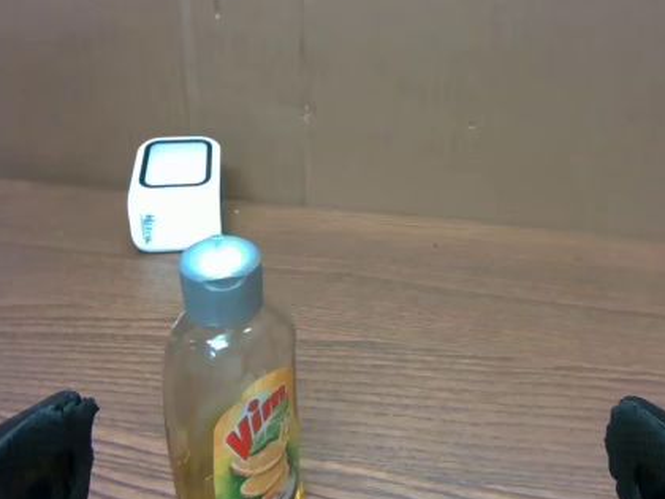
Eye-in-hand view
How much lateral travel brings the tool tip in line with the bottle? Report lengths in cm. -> 5 centimetres left
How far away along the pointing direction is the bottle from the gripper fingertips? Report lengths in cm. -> about 9 centimetres
